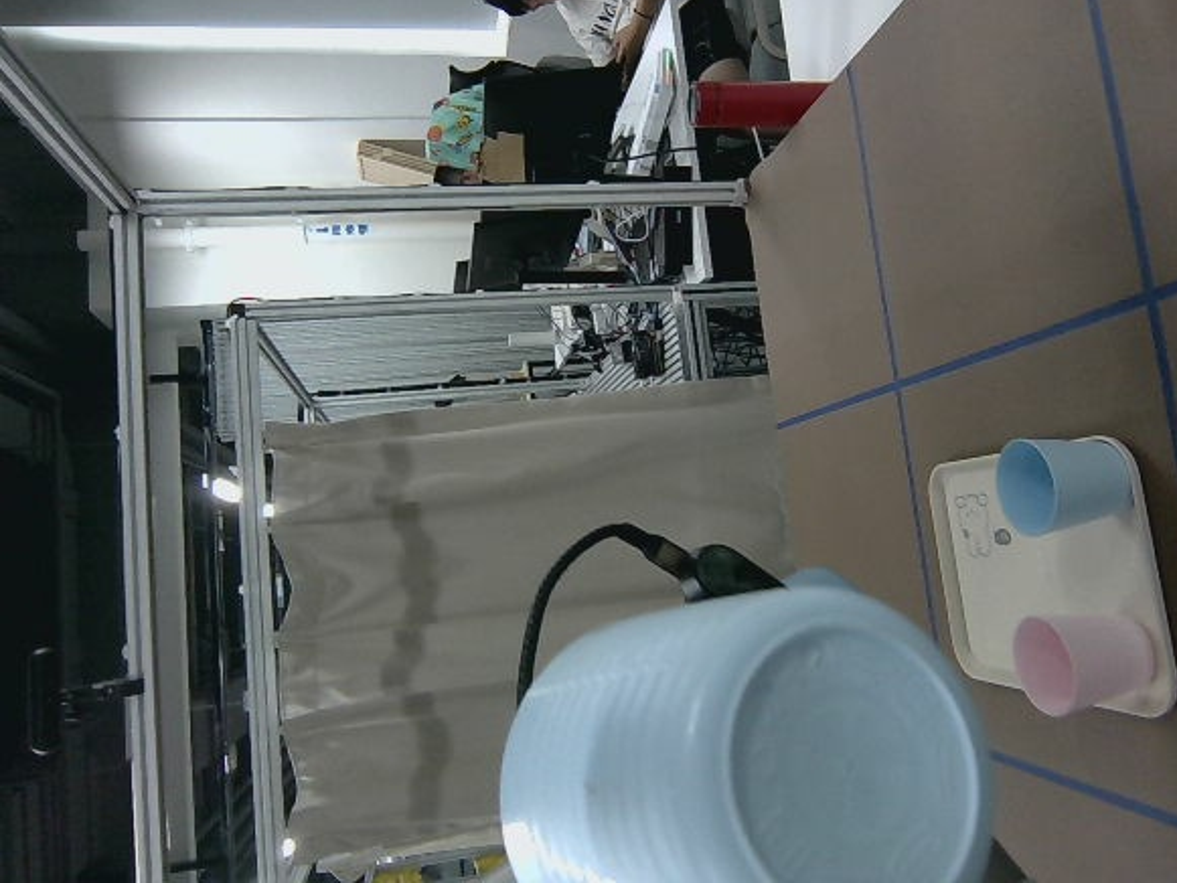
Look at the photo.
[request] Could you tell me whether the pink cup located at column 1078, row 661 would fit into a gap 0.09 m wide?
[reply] yes
